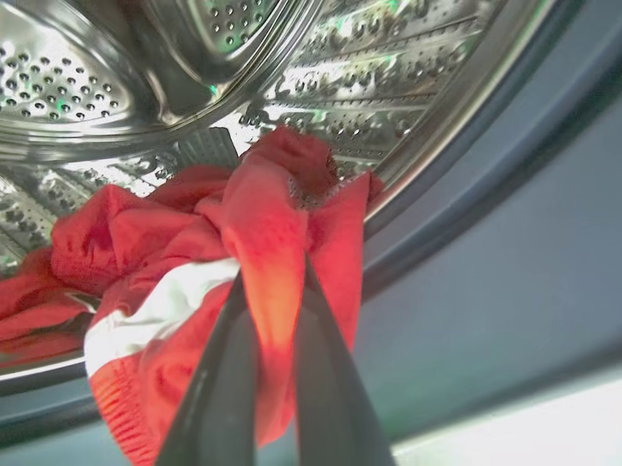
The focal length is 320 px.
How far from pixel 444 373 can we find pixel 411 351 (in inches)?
0.57

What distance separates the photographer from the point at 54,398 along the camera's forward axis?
137mm

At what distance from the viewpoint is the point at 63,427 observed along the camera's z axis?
0.133m

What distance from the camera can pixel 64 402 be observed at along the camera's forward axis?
0.138 meters

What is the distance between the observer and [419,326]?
0.447 feet

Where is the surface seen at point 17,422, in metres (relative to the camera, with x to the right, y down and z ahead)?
(-0.130, 0.085, 0.127)

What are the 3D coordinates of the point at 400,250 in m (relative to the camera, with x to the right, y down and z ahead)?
(0.040, 0.008, 0.149)

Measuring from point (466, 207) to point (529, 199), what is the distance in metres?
0.022

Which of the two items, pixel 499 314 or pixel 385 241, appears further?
pixel 385 241

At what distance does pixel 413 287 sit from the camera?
0.142m

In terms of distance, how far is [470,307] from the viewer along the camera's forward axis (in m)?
0.125

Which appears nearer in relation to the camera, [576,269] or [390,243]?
[576,269]

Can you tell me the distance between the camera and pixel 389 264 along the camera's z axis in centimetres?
15.1

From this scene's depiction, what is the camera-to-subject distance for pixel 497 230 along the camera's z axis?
0.120 meters

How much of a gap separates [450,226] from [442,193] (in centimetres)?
1.4

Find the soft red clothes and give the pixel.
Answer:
[141,240]
